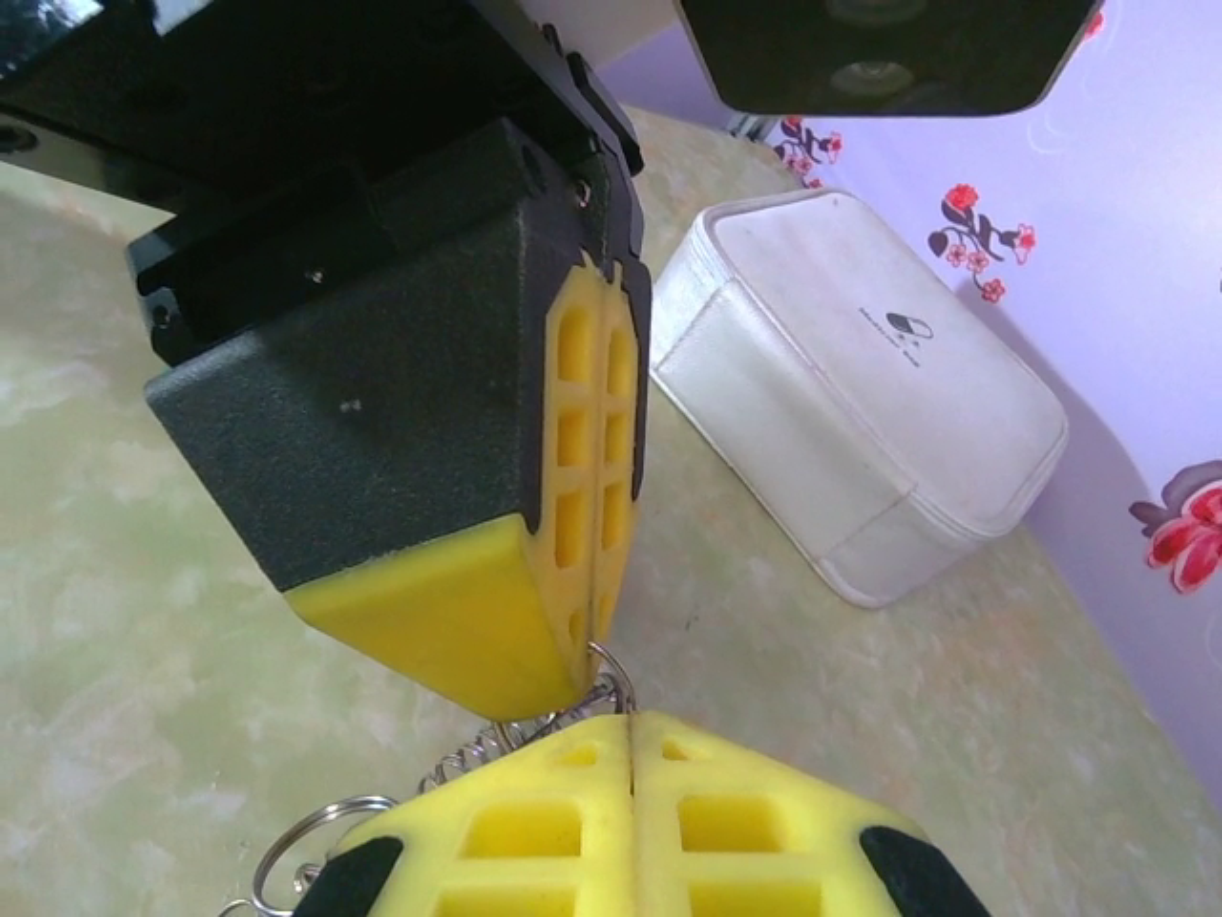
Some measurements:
Operator: For a two-finger grasp, how wide is the white case at 898,438?
Options: 246 millimetres | 72 millimetres | 455 millimetres | 133 millimetres
Robot: 246 millimetres
